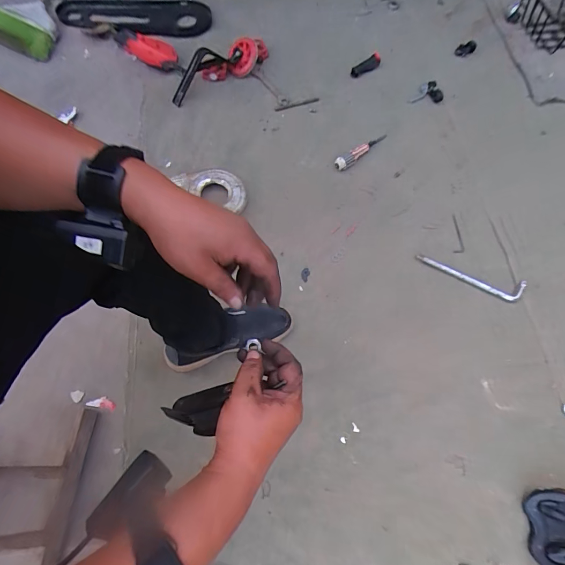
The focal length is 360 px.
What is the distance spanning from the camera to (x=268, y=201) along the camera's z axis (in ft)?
3.091

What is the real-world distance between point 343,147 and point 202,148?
0.398m

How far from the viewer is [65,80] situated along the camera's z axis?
3.639ft

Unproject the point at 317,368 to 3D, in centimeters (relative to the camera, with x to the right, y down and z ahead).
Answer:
(7.3, 17.9, 76.0)

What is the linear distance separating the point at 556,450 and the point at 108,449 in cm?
85.7

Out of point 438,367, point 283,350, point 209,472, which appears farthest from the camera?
point 438,367

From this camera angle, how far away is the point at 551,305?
0.806m

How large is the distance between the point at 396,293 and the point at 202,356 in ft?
1.494

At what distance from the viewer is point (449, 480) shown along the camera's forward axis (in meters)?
0.688

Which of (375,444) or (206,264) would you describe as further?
(375,444)

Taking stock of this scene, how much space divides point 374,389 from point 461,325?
0.249 m

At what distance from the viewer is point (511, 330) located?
790 mm

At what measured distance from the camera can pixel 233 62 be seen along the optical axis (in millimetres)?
1117

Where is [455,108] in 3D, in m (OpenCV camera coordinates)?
(0.481, -0.485, 1.014)

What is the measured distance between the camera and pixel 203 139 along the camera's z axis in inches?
41.48

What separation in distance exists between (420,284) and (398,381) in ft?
0.772

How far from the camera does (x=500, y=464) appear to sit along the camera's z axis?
0.692 m

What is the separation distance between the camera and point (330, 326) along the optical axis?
0.808m

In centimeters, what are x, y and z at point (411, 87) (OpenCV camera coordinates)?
(36.0, -54.6, 101.9)

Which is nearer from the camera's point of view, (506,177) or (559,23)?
(506,177)

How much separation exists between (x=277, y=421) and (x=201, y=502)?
8.9 centimetres

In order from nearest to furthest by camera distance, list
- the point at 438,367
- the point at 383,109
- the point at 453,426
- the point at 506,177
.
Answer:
the point at 453,426
the point at 438,367
the point at 506,177
the point at 383,109

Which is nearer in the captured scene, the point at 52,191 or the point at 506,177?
the point at 52,191
